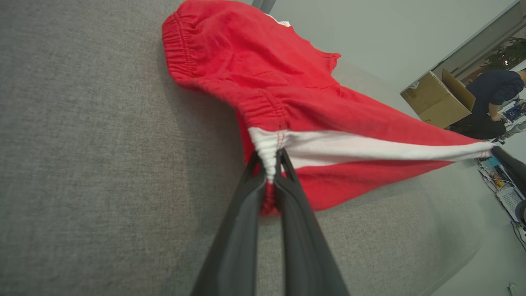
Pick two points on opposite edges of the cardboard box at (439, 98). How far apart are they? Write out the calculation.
Real size ≈ 27.1 cm
Endpoints: (422, 78), (458, 120)
Apparent size = √((458 − 422)² + (120 − 78)²) = 55 px
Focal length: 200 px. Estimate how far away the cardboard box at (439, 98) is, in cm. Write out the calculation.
Depth = focal length × real size ÷ apparent size = 200 × 27.1 ÷ 55 = 98.5 cm
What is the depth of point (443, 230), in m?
0.26
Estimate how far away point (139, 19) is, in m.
0.17
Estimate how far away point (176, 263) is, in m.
0.10
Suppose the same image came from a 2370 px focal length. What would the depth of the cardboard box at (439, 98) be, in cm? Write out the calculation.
Depth = focal length × real size ÷ apparent size = 2370 × 27.1 ÷ 55 = 1167.8 cm
